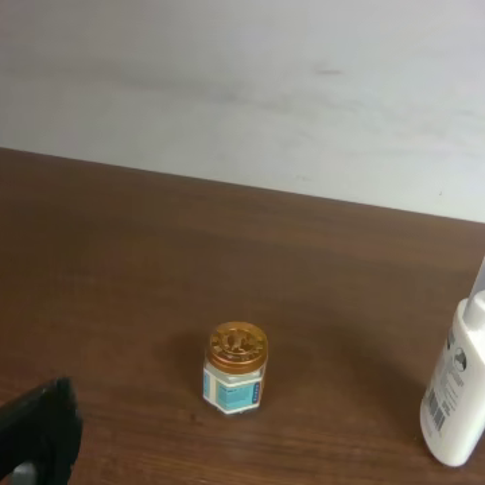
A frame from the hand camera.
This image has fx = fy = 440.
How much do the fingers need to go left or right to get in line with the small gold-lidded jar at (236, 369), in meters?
left 0.035 m
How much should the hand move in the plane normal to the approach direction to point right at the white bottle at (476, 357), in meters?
right 0.097 m, then down 0.084 m
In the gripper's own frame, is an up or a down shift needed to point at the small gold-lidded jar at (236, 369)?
down
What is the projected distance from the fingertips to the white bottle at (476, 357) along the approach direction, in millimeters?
roughly 111 mm
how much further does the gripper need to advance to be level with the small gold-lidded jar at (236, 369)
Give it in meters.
roughly 0.136 m
